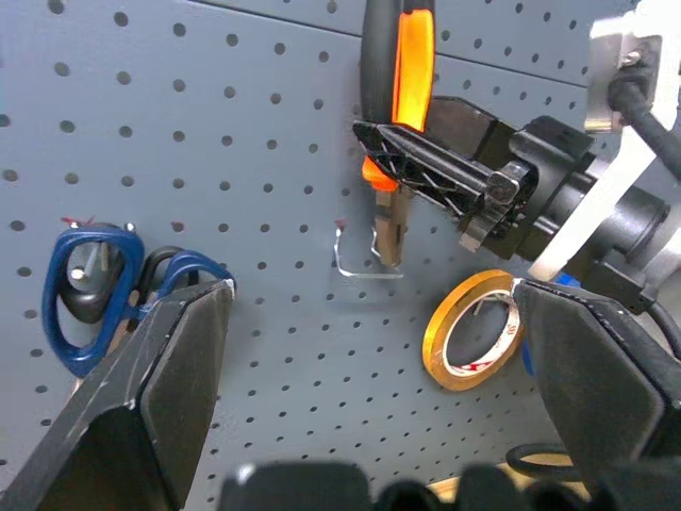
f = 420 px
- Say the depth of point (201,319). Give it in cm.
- 8.5 centimeters
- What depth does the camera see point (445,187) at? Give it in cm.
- 17.6 centimeters
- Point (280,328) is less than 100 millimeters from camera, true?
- No
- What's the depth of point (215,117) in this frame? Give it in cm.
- 21.5 centimeters
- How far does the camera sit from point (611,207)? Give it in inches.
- 6.1 inches
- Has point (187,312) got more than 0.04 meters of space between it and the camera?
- Yes
